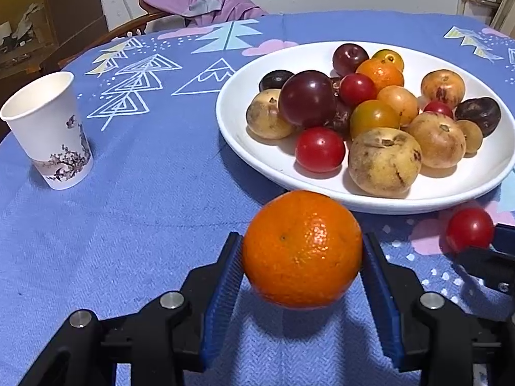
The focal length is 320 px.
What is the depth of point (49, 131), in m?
0.182
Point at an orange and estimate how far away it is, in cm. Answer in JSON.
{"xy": [304, 240], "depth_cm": 10.2}
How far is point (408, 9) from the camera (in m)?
1.301
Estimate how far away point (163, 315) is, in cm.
6.9
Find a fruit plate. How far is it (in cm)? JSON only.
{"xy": [233, 102], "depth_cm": 26.0}
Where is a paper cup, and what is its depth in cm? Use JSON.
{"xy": [42, 118], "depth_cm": 17.2}
